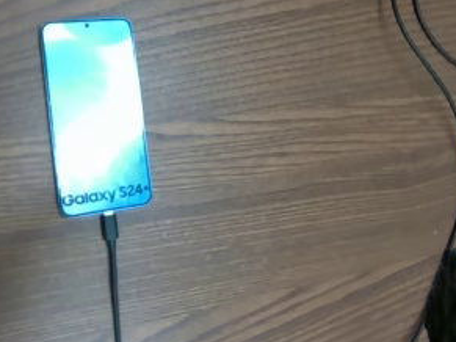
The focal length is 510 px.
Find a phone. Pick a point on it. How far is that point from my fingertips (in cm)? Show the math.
Where the fingertips would meet: pixel (190, 285), depth: about 9.5 cm
Phone: pixel (88, 46), depth: about 41.5 cm
Ahead = object depth - fingertip depth = 41.5 - 9.5 = 32.0 cm
Right of the fingertips: about -8.7 cm
Down from the fingertips: about -8.1 cm
Distance = sqrt(ahead^2 + right^2 + down^2) = sqrt(32.0^2 + (-8.7)^2 + (-8.1)^2) = 34.1 cm
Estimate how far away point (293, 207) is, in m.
0.474
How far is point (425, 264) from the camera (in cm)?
51.7
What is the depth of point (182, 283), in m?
0.433
